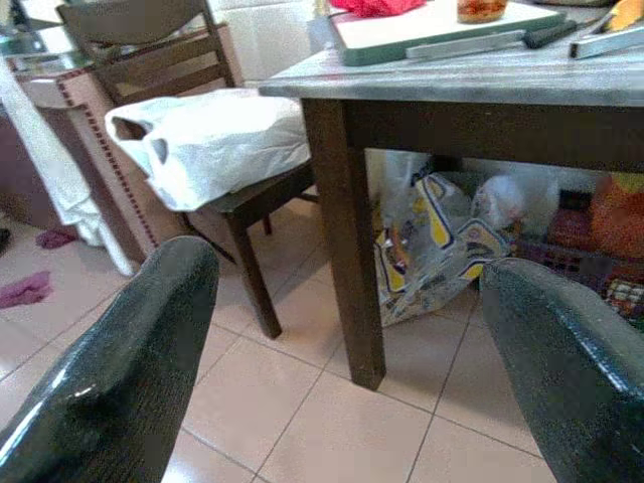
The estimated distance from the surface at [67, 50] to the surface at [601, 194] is 50.3 in.
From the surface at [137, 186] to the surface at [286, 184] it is 19.0 in.
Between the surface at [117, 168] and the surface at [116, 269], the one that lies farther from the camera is the surface at [116, 269].
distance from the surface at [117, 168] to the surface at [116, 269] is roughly 18.4 in
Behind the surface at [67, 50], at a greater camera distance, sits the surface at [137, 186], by 7.4 in.
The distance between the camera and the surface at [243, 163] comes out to 34.4 in.
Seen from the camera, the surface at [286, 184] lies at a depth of 36.5 in.
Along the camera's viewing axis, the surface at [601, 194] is 36.6 in out.
